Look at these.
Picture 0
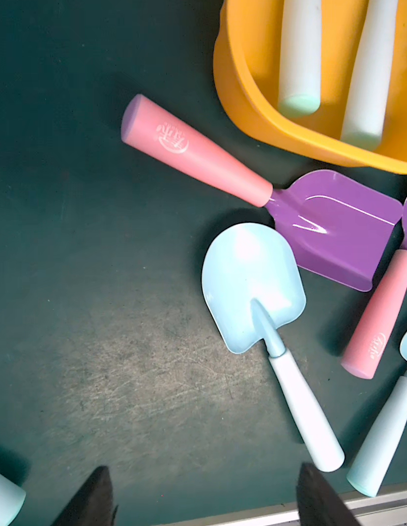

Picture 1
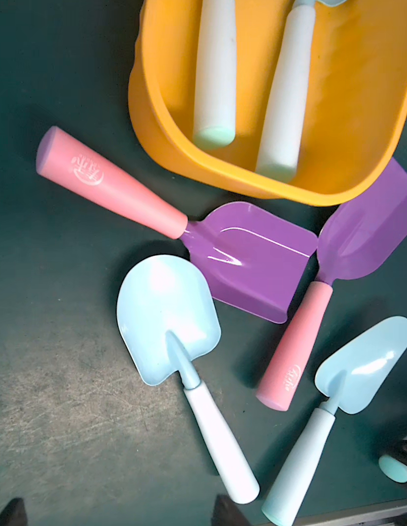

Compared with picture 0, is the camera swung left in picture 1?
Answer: no
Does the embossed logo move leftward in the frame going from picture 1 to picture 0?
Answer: no
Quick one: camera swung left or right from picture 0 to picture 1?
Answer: right
